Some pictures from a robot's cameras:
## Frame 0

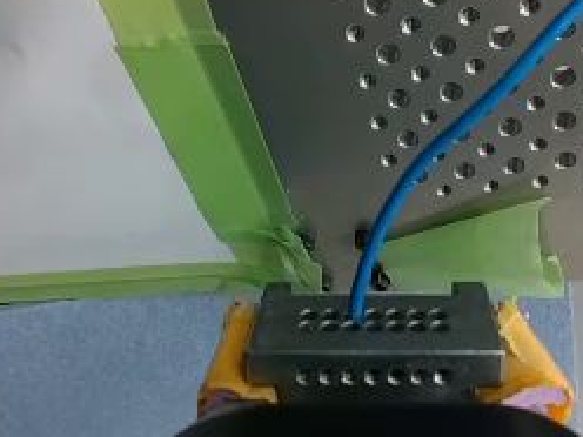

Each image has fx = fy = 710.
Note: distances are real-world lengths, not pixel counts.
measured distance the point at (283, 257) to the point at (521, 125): 14 cm
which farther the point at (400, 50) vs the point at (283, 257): the point at (283, 257)
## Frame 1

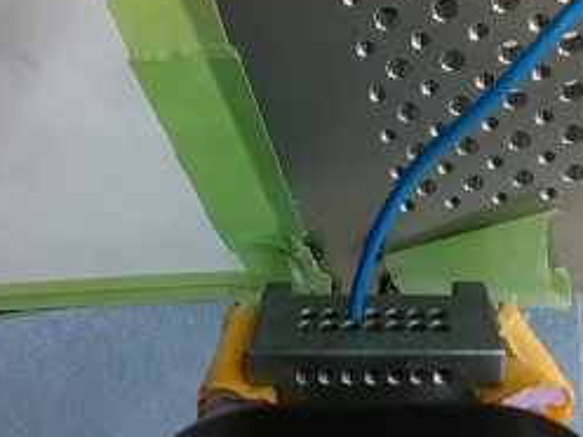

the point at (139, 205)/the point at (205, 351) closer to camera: the point at (139, 205)
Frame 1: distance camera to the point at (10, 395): 47 cm
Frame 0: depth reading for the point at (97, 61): 29 cm
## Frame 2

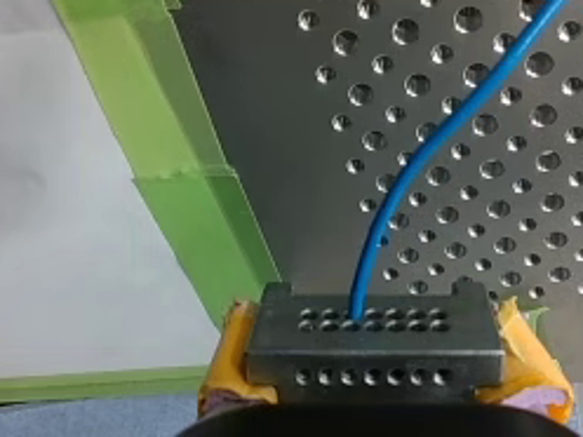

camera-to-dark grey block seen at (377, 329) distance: 11 cm
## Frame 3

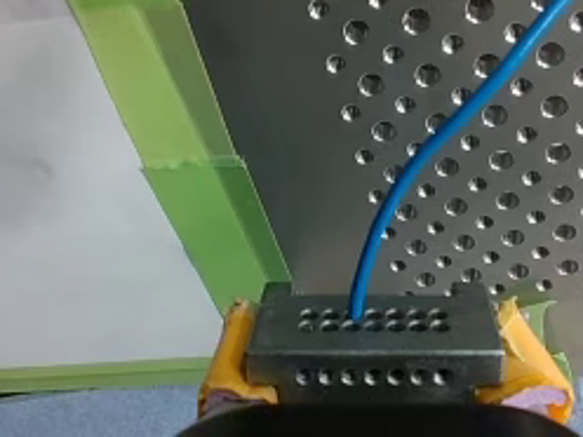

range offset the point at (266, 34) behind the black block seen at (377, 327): 12 cm
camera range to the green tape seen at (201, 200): 30 cm
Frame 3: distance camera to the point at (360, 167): 27 cm
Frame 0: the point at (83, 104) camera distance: 31 cm
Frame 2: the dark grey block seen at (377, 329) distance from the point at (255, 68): 15 cm
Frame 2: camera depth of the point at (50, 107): 28 cm
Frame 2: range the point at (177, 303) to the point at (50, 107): 11 cm
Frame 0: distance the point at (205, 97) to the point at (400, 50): 8 cm
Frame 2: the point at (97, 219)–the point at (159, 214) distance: 3 cm
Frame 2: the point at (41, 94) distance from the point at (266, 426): 22 cm
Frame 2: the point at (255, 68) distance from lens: 25 cm
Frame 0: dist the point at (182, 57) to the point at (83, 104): 6 cm
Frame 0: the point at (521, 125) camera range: 27 cm
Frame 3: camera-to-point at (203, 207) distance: 30 cm
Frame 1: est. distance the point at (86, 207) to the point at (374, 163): 15 cm
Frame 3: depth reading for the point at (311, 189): 28 cm
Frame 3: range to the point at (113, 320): 38 cm
